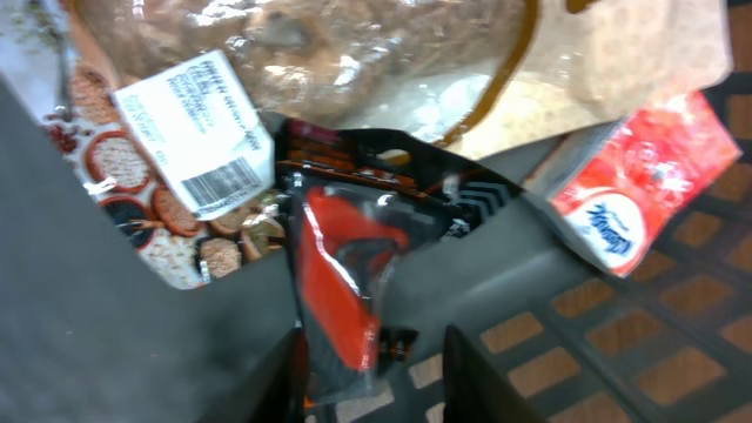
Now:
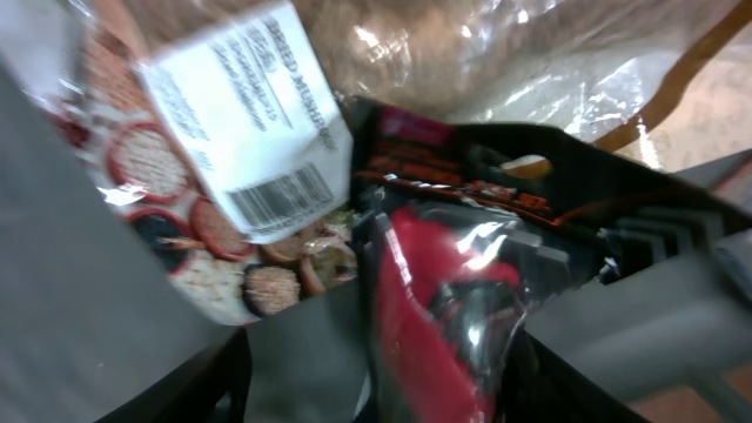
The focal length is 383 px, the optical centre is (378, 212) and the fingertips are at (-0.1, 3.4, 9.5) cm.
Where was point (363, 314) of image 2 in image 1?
[290, 270]
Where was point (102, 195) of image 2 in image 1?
[84, 188]
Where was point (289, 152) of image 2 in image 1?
[225, 148]
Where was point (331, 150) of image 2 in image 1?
[256, 147]
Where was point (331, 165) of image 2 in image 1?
[257, 158]
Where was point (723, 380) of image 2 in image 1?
[549, 304]
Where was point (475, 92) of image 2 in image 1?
[353, 105]
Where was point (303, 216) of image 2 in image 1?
[239, 197]
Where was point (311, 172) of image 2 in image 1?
[243, 163]
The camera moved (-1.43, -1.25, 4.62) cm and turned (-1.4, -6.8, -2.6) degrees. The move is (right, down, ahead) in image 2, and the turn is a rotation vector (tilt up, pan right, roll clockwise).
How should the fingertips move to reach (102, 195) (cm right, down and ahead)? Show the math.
Same point in image 1: (84, 188)
Lens distortion: small
Without the rotation = (84, 188) rotated by (1.4, 6.8, 2.6) degrees = (151, 169)
Disparity in x = 151 - 102 = 49 px
Pixels from centre = 151 - 378 = -227 px
Depth = (focal length × move right - pixels from centre × move ahead) / disparity = (383 × (-1.43) - (-227) × 4.62) / 49 = (-547.69 - (-1048.74)) / 49 = 501.05 / 49 = 10.2 cm
Right of the camera = (x - centre x) × depth / focal length = (102 - 378) × 10.2 / 383 = -7.4 cm
Down from the camera = (y - centre y) × depth / focal length = (195 - 212) × 10.2 / 383 = -0.5 cm
Offset = (right, down, depth) - fingertips = (-7.4, -0.5, 10.2) - (-0.1, 3.4, 9.5) = (-7.3, -3.9, 0.7) cm
Would the fingertips close on that exact spot? no
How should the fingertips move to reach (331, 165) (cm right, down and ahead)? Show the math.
Same point in image 1: (257, 158)
Lens distortion: small
Without the rotation = (257, 158) rotated by (1.4, 6.8, 2.6) degrees = (308, 146)
Disparity in x = 308 - 331 = -23 px
Pixels from centre = 308 - 378 = -70 px
Depth = (focal length × move right - pixels from centre × move ahead) / disparity = (383 × (-1.43) - (-70) × 4.62) / (-23) = (-547.69 - (-323.4)) / (-23) = -224.29 / (-23) = 9.8 cm
Right of the camera = (x - centre x) × depth / focal length = (331 - 378) × 9.8 / 383 = -1.2 cm
Down from the camera = (y - centre y) × depth / focal length = (165 - 212) × 9.8 / 383 = -1.2 cm
Offset = (right, down, depth) - fingertips = (-1.2, -1.2, 9.8) - (-0.1, 3.4, 9.5) = (-1.1, -4.6, 0.3) cm
Would the fingertips close on that exact spot? no
